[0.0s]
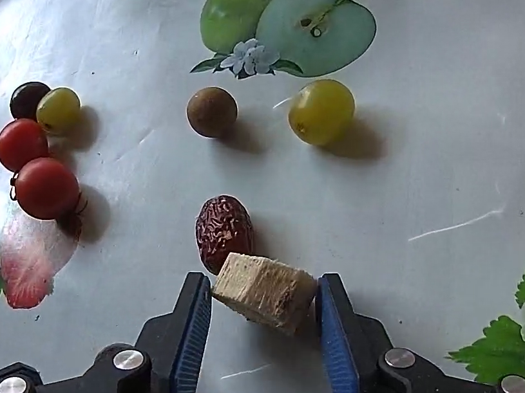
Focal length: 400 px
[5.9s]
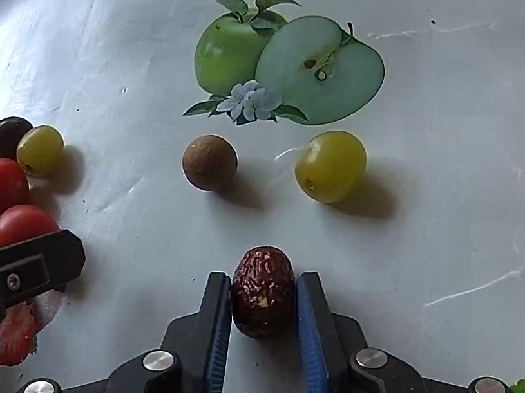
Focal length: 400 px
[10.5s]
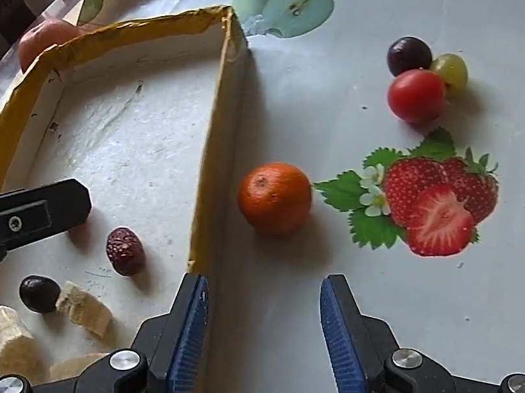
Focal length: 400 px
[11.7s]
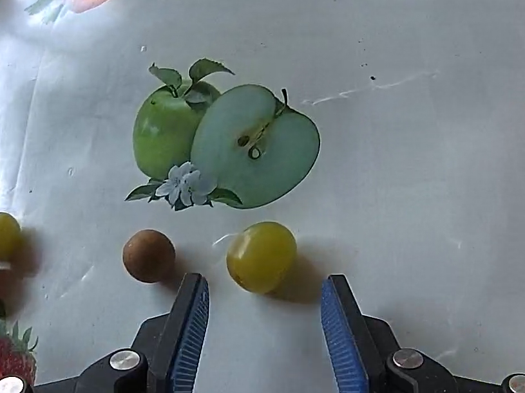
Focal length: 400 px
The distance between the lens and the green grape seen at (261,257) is 13.6 centimetres.
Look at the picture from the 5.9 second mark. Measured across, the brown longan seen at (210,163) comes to 2.1 centimetres.
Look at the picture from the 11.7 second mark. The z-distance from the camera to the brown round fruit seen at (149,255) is 14.7 centimetres.
